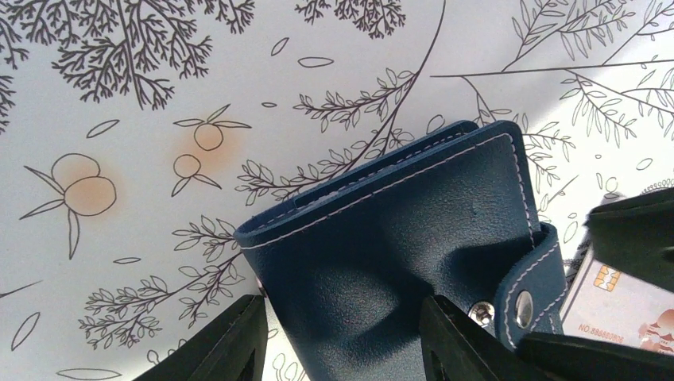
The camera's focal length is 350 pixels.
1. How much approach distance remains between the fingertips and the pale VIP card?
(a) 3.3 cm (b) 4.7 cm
(a) 3.3 cm
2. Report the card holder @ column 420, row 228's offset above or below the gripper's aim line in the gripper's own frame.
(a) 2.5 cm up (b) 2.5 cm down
(a) 2.5 cm up
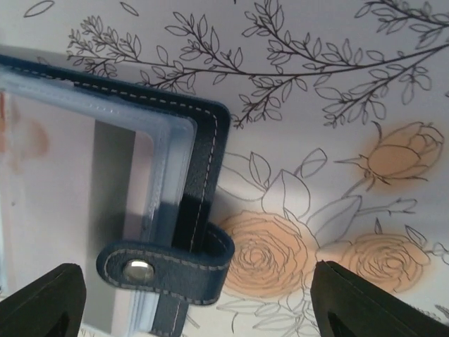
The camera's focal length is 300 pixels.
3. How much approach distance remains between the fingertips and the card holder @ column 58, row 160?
1.3 cm
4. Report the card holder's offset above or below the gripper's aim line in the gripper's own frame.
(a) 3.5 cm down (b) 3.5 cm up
(b) 3.5 cm up
